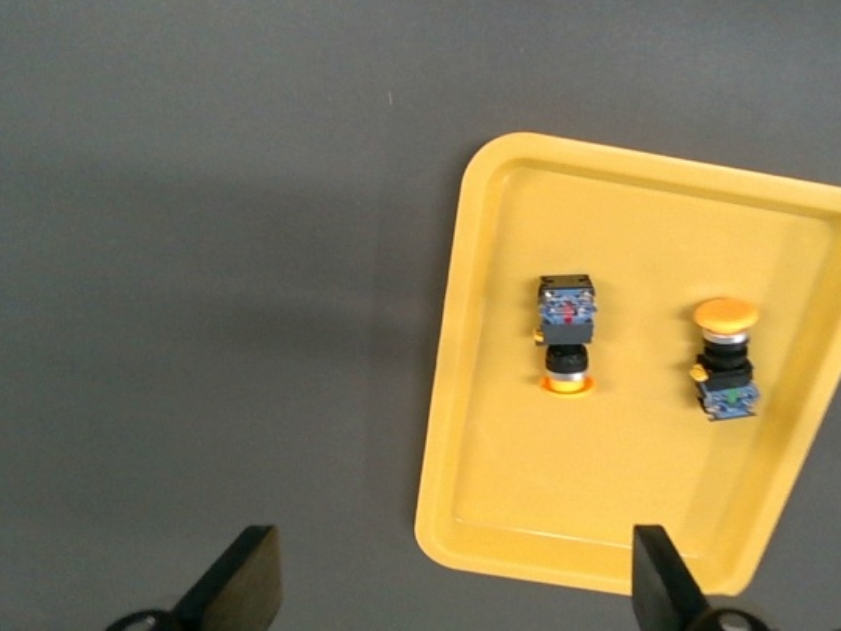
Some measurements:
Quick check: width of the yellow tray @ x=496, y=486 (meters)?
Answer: 0.263m
